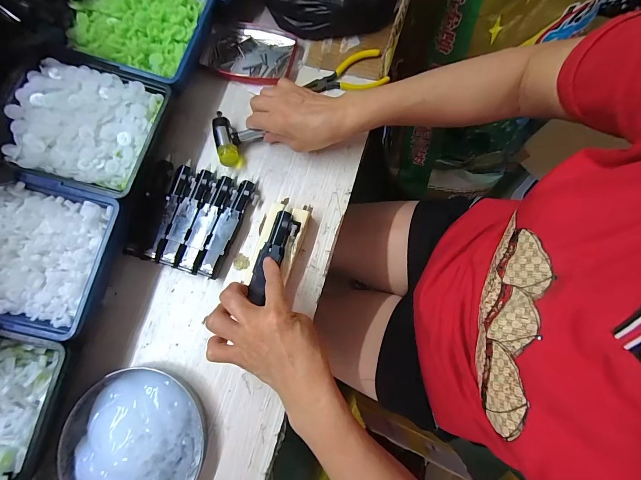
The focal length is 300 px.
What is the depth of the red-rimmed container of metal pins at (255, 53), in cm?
40.8
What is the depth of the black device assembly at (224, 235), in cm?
35.2
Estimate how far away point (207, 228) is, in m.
0.345
